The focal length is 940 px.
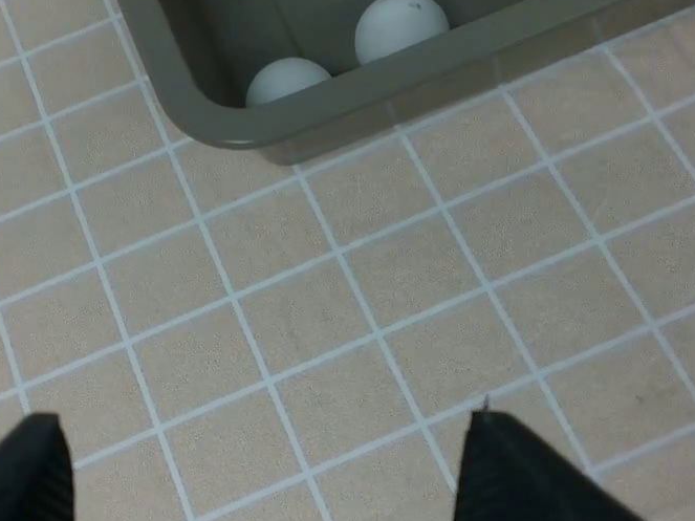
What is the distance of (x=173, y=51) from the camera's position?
0.328 m

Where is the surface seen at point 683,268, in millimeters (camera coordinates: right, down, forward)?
(129, 3, 385)

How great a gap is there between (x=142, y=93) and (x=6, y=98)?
0.213 ft

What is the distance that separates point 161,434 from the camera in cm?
36.7

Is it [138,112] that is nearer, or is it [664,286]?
[664,286]

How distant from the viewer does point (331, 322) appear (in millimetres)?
382

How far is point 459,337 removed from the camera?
37.8 cm

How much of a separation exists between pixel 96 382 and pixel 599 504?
0.309 metres

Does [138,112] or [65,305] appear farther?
[138,112]

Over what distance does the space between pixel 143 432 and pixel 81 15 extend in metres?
0.207

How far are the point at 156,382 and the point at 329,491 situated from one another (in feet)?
0.265

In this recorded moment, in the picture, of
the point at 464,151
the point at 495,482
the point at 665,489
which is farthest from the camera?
the point at 464,151

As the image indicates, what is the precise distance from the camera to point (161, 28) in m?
0.331

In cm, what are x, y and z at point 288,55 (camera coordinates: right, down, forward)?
(-2.7, -9.4, 42.9)

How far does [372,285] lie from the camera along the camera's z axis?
1.270 feet

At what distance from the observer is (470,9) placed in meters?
0.433

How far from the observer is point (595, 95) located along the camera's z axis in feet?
1.362

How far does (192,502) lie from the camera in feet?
1.172

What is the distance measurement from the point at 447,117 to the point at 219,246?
0.370ft

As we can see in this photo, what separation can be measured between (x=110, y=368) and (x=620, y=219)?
0.701 feet

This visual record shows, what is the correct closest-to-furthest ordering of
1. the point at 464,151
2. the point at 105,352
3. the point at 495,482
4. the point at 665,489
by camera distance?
the point at 495,482 → the point at 665,489 → the point at 105,352 → the point at 464,151

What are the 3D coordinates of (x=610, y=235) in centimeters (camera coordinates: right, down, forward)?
(10.4, -1.0, 39.2)

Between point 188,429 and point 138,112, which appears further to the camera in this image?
point 138,112
